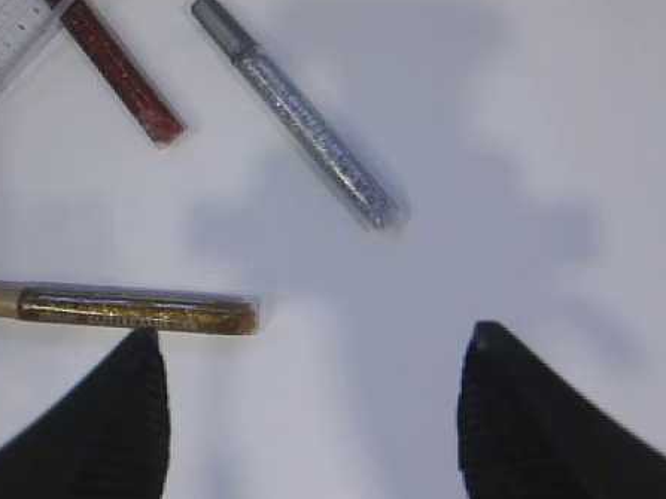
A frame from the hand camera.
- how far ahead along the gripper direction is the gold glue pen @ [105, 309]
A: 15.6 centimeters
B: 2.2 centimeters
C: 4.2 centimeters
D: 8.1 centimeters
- A
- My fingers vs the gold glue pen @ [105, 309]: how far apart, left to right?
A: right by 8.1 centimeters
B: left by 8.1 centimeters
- B
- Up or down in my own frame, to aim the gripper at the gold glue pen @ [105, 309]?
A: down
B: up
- A
